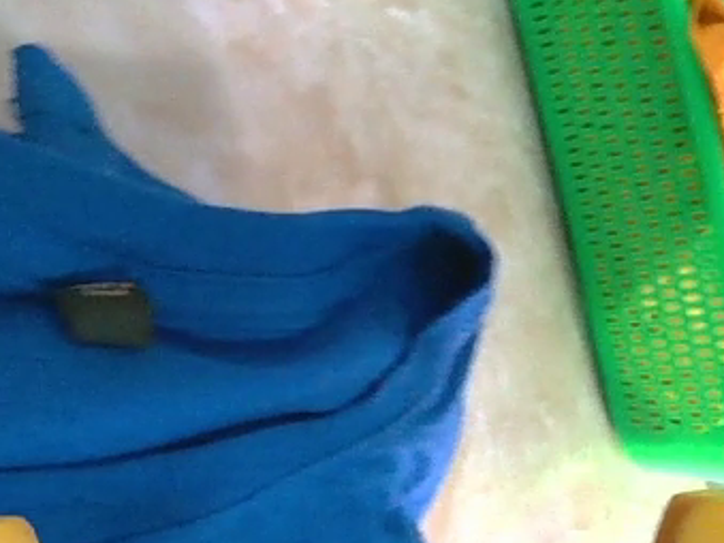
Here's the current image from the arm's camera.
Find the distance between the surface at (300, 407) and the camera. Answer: 20.5cm.
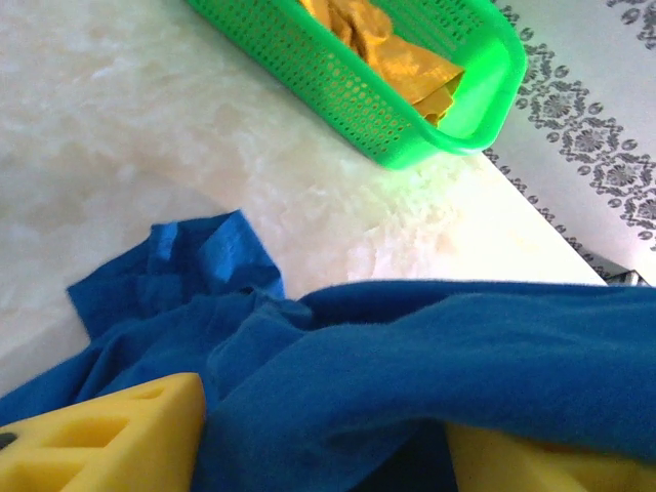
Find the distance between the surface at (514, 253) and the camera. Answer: 46.4cm.
